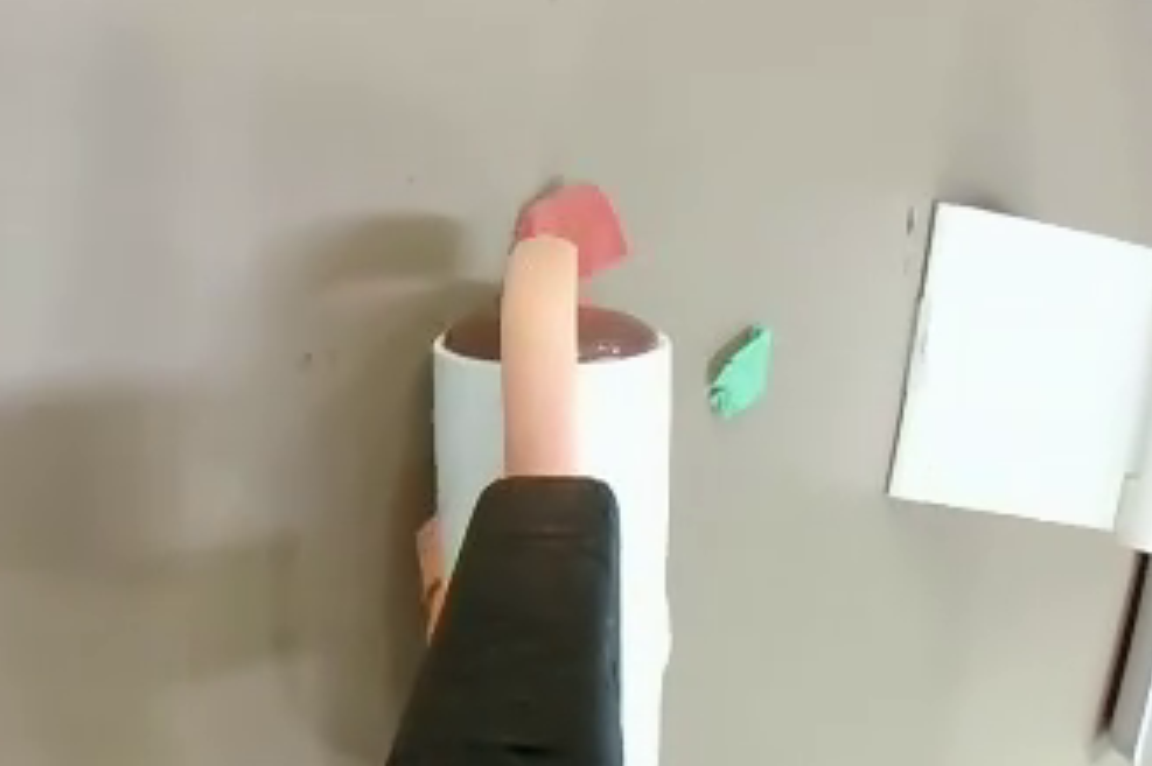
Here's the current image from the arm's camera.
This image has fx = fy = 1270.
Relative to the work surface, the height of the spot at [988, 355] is 2.5 centimetres.
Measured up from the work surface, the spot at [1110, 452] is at 6.7 centimetres.
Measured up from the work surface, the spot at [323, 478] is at 0.0 centimetres.
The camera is 18.1 centimetres above the work surface.
